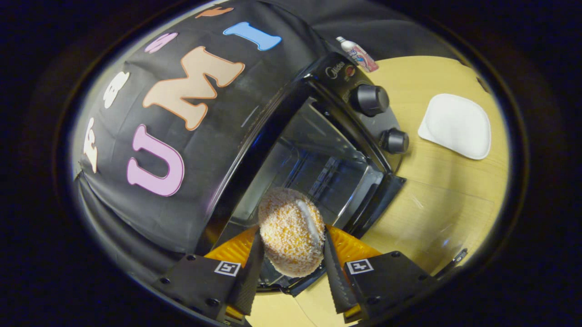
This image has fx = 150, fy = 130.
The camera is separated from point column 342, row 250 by 3.4 inches.
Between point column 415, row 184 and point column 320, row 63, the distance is 7.7 inches.
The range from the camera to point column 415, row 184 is 6.0 inches.
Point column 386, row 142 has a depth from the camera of 5.4 inches.
